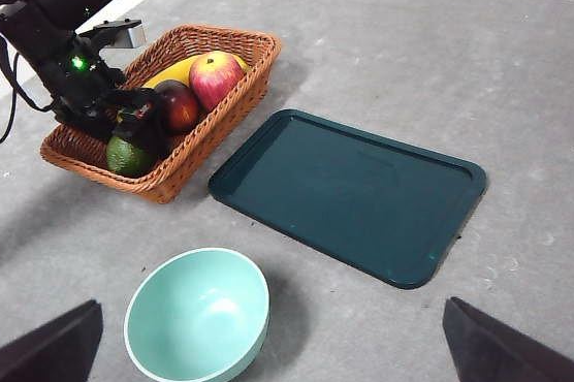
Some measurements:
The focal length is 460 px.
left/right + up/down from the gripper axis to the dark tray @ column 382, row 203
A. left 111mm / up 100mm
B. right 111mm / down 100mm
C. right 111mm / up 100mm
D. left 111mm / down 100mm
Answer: B
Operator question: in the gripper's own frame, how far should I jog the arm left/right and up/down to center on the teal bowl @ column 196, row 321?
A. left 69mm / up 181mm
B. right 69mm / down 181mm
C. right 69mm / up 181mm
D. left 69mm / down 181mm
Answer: D
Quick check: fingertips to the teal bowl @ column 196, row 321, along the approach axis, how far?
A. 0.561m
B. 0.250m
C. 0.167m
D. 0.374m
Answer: B
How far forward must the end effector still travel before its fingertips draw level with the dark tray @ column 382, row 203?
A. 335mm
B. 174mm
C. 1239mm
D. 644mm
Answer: A
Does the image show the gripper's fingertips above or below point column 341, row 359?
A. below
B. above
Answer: B
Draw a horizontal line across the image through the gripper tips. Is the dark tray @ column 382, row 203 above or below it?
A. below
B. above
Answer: B
